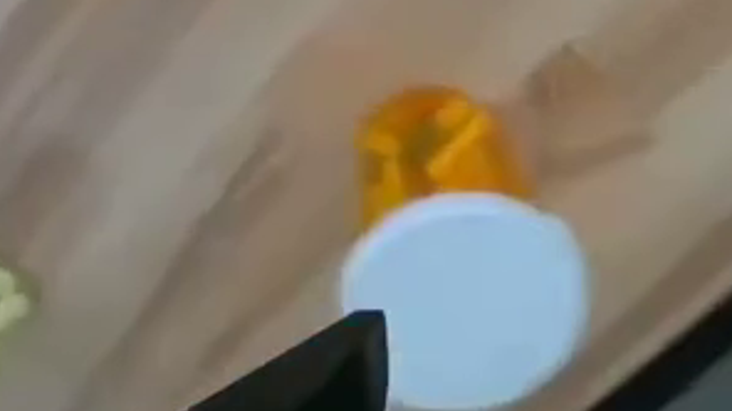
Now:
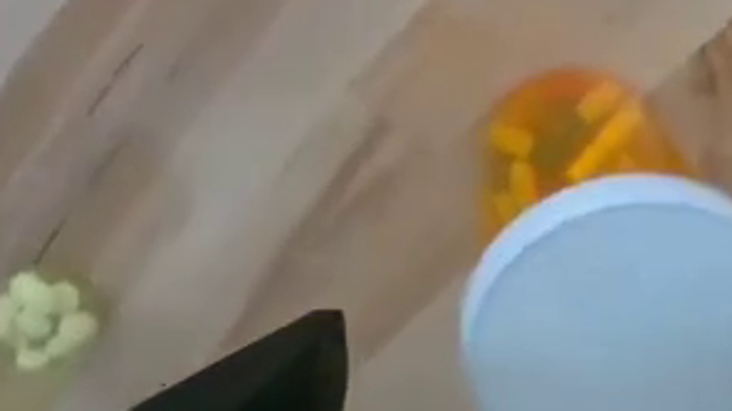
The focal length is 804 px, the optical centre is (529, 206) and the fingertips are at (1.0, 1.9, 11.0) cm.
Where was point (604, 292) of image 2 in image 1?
[443, 277]
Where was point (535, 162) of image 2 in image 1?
[402, 161]
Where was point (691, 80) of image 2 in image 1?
[528, 94]
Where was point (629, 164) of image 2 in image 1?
[474, 168]
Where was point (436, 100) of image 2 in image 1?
[320, 112]
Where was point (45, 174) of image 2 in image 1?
out of view
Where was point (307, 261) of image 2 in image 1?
[214, 244]
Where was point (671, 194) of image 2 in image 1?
[490, 208]
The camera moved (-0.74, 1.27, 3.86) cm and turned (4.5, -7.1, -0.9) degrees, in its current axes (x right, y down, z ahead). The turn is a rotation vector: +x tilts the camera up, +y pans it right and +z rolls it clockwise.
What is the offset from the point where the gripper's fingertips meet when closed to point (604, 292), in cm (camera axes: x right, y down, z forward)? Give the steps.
Same point in image 1: (443, 277)
Lens distortion: small
With the camera's turn undone = (443, 277) rotated by (-4.5, 7.1, 0.9) degrees = (541, 340)
Shift in x = 541 - 604 = -63 px
Pixels from centre = 541 - 529 = 12 px
Depth = (focal length * move right - pixels from centre * move ahead) / shift = (804 * (-0.74) - 12 * 3.86) / (-63) = (-594.96 - 46.32) / (-63) = -641.28 / (-63) = 10.2 cm
Right of the camera = (x - centre x) * depth / focal length = (604 - 529) * 10.2 / 804 = 1.0 cm
Down from the camera = (y - centre y) * depth / focal length = (292 - 206) * 10.2 / 804 = 1.1 cm
Offset = (right, down, depth) - fingertips = (1.0, 1.1, 10.2) - (1.0, 1.9, 11.0) = (0.0, -0.8, -0.8) cm
If I closed now, would that point be between the fingertips? maybe
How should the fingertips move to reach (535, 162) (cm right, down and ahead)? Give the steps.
Same point in image 1: (402, 161)
Lens distortion: small
With the camera's turn undone = (402, 161) rotated by (-4.5, 7.1, 0.9) degrees = (503, 223)
Shift in y = 223 - 162 = 61 px
Pixels from centre = 223 - 206 = 17 px
Depth = (focal length * move down - pixels from centre * move ahead) / shift = (804 * 1.27 - 17 * 3.86) / 61 = (1021.08 - 65.62) / 61 = 955.46 / 61 = 15.7 cm
Right of the camera = (x - centre x) * depth / focal length = (535 - 529) * 15.7 / 804 = 0.1 cm
Down from the camera = (y - centre y) * depth / focal length = (162 - 206) * 15.7 / 804 = -0.9 cm
Offset = (right, down, depth) - fingertips = (0.1, -0.9, 15.7) - (1.0, 1.9, 11.0) = (-0.9, -2.8, 4.7) cm
If I closed now, would that point be between the fingertips? no
